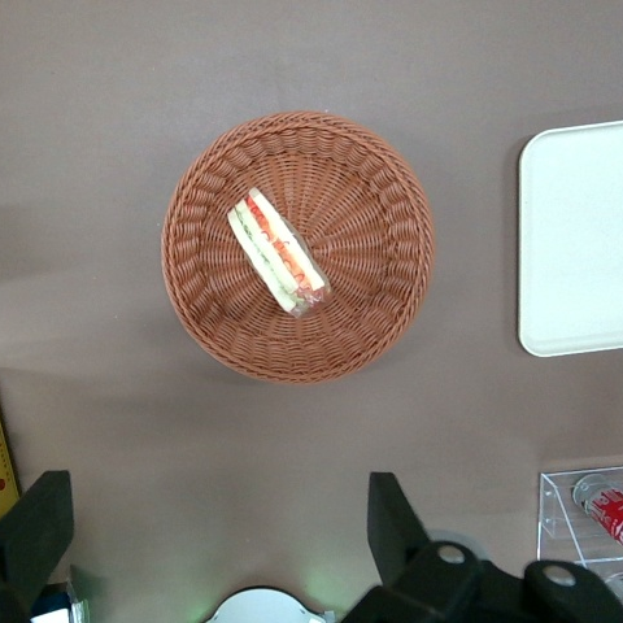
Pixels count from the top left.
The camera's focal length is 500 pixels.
pointing at the sandwich near x=278, y=253: required horizontal and vertical move
Report lengths in millimeters. Format: JSON Positive means right and down.
=> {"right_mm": 31, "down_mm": -59}
Does aligning the hand with the round reddish-brown wicker basket near x=377, y=313 involve moving right? Format: JSON
=> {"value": true}
